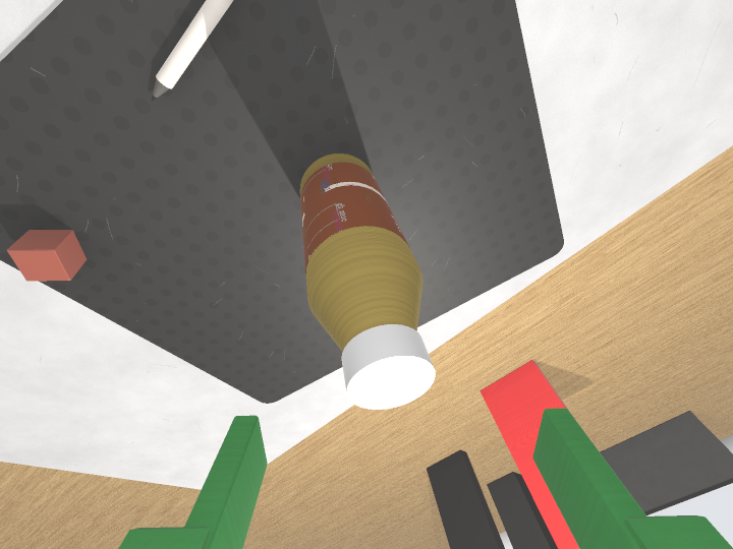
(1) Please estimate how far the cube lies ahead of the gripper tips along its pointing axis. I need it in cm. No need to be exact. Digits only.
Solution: 10
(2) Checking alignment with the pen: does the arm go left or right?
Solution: left
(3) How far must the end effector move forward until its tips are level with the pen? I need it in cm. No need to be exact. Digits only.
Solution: 10
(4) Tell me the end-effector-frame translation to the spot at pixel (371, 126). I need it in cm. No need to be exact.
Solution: 1 left, 10 up, 13 forward
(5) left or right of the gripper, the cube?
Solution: left
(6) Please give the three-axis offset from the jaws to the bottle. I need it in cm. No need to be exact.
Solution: 1 left, 5 up, 3 forward
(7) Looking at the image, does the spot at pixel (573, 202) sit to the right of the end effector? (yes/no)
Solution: yes
